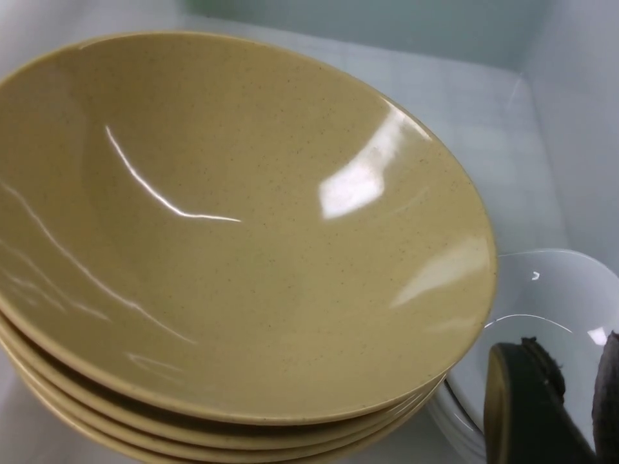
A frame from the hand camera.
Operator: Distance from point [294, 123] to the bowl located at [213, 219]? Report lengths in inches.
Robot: It's about 2.8 in.
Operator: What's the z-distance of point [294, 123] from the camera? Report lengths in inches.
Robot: Estimated at 13.3 in.
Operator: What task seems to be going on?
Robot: Handling or stacking dishes
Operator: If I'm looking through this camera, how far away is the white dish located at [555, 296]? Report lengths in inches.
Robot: Depth: 14.0 in.
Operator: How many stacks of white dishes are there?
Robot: There is one stack of white dishes.
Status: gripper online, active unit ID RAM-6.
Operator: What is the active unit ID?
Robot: RAM-6
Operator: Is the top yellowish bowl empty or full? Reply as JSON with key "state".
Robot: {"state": "empty"}
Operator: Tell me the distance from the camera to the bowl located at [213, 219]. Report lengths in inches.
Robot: 13.2 in or so.
